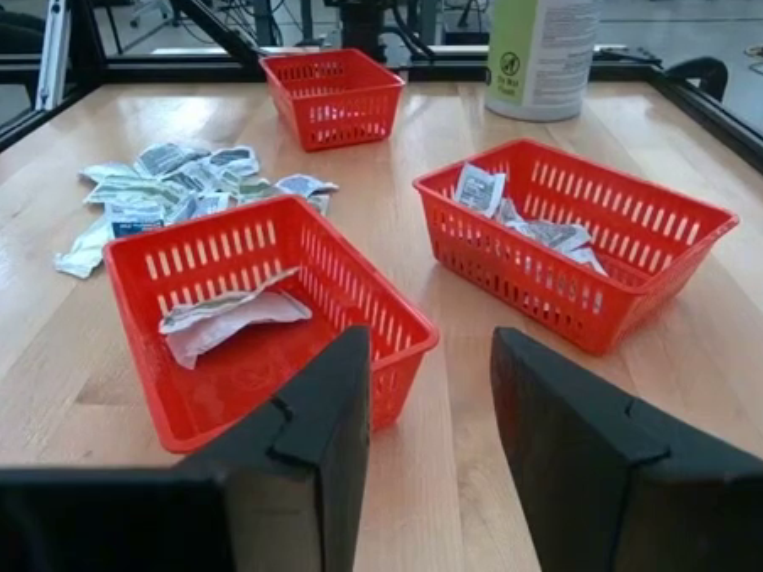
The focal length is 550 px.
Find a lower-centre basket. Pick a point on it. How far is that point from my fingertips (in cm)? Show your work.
Where the fingertips would meet: pixel (425, 361), depth ≈ 10.9 cm
Lower-centre basket: pixel (210, 257), depth ≈ 30.9 cm
Ahead = object depth − fingertip depth = 30.9 − 10.9 = 20.0 cm
Right of the fingertips ≈ -10.1 cm
Down from the fingertips ≈ -2.4 cm
Straight-line distance = √(ahead² + right² + down²) = √(20.0² + (-10.1)² + (-2.4)²) = 22.5 cm
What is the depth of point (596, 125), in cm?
55.2
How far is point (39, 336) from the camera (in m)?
0.308
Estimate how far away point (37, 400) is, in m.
0.269
